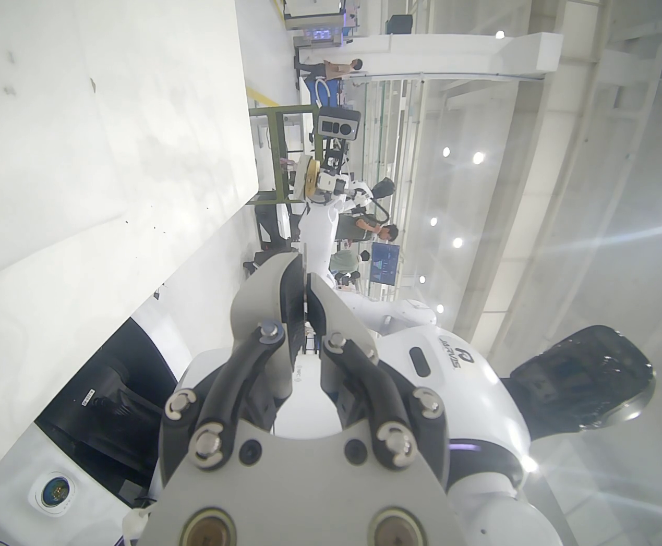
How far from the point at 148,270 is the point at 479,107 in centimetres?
573.2

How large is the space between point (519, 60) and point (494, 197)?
1.932m

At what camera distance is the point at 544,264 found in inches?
153.45

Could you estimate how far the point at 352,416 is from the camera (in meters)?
0.082

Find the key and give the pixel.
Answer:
(304, 260)

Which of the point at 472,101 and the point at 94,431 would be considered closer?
the point at 94,431

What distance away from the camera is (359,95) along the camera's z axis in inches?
199.84

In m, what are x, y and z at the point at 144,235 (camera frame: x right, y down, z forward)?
(-0.243, -0.049, 0.303)

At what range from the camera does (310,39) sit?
14.539 feet

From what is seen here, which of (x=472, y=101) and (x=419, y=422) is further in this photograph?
(x=472, y=101)

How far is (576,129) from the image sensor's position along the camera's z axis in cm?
321.4

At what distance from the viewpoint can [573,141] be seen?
10.739 feet

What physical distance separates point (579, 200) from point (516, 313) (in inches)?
78.91

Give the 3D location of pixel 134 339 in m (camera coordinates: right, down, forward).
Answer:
(-0.523, 0.177, 0.609)

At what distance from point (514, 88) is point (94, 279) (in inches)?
215.30

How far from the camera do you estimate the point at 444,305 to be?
5667 millimetres

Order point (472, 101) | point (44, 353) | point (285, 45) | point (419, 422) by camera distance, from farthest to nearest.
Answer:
point (472, 101) > point (285, 45) > point (44, 353) > point (419, 422)

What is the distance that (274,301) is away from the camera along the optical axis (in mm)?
102
